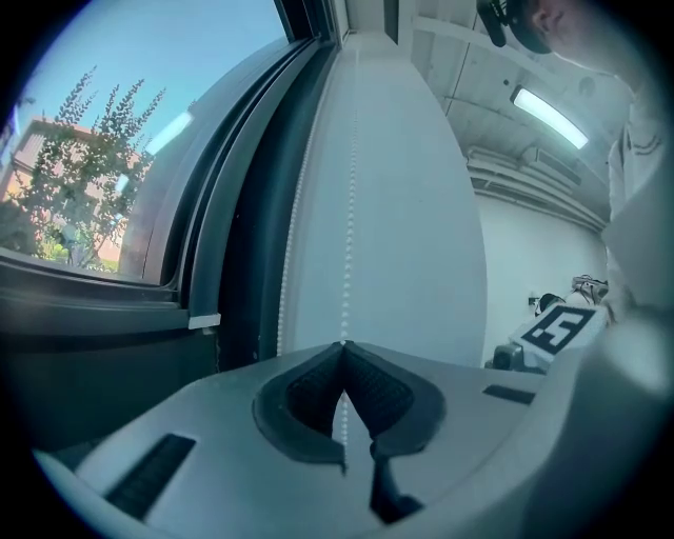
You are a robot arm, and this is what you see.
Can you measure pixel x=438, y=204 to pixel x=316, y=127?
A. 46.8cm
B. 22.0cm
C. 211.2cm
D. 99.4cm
B

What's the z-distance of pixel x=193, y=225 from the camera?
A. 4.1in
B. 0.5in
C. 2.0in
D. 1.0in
A

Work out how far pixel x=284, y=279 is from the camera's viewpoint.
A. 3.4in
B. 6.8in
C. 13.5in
B

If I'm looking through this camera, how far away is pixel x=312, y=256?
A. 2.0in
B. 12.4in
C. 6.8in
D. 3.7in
C

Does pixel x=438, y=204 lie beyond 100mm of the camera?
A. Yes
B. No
A

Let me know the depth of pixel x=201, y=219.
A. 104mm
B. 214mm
A

